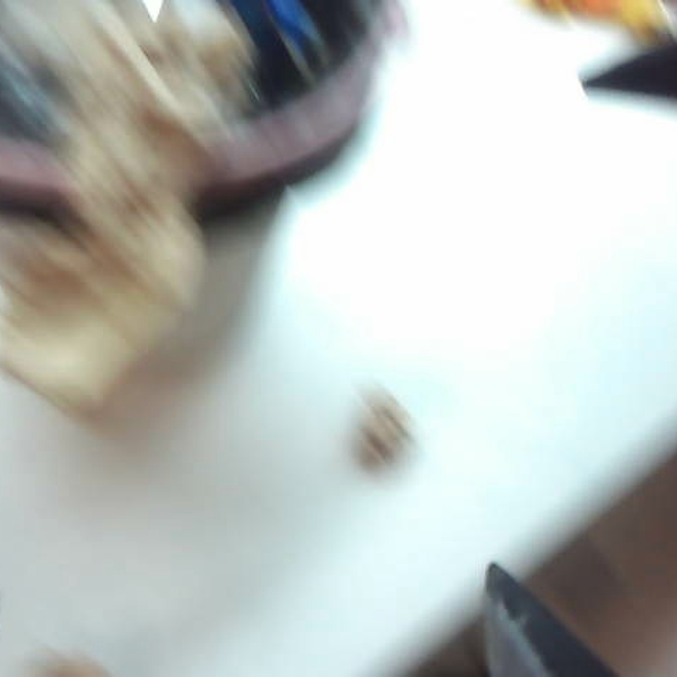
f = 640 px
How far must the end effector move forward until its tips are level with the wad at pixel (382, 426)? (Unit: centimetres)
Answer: 31.4 cm
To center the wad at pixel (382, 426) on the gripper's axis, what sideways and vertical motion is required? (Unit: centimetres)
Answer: 7.0 cm to the right; 20.3 cm down
